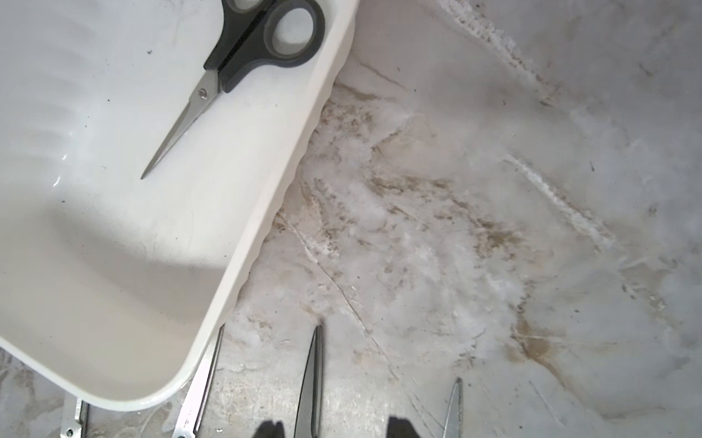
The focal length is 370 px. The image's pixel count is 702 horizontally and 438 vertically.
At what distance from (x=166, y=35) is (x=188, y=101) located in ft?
0.121

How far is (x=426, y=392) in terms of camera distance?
218 millimetres

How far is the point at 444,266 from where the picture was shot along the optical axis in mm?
210

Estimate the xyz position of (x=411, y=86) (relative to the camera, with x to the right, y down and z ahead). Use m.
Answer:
(0.032, -0.067, 0.204)

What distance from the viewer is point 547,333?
0.206 m

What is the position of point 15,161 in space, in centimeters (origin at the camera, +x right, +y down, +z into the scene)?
(-19.0, -3.0, 20.2)

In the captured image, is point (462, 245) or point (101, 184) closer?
point (462, 245)

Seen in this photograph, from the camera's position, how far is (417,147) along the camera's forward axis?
0.676 ft

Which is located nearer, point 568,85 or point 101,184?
point 568,85

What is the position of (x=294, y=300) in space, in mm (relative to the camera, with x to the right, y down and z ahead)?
(-35, 47, 224)

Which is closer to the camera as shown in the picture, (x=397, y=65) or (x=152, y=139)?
(x=397, y=65)

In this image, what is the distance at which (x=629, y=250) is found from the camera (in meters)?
0.197

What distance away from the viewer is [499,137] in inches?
7.88

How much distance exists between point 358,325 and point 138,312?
0.146m

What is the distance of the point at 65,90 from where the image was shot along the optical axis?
0.214 metres

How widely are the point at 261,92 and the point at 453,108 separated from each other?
0.107 metres

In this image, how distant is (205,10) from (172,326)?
181 mm

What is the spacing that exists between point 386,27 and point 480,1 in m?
0.049

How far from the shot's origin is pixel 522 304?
8.13 inches

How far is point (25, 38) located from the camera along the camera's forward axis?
184 mm

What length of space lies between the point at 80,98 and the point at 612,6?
0.297 m
